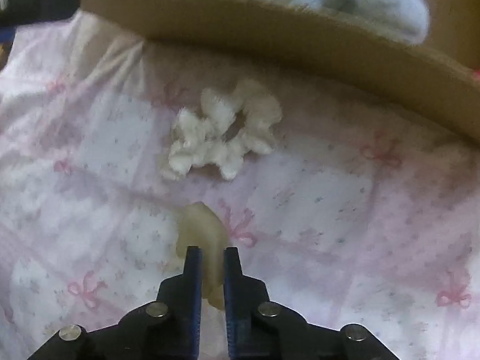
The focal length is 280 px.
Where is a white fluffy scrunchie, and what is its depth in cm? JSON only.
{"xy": [198, 138], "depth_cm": 12.8}
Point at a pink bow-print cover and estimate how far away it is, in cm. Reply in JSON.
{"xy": [374, 219], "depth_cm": 12.3}
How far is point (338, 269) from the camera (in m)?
0.123
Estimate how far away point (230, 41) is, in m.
0.140
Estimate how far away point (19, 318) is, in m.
0.143
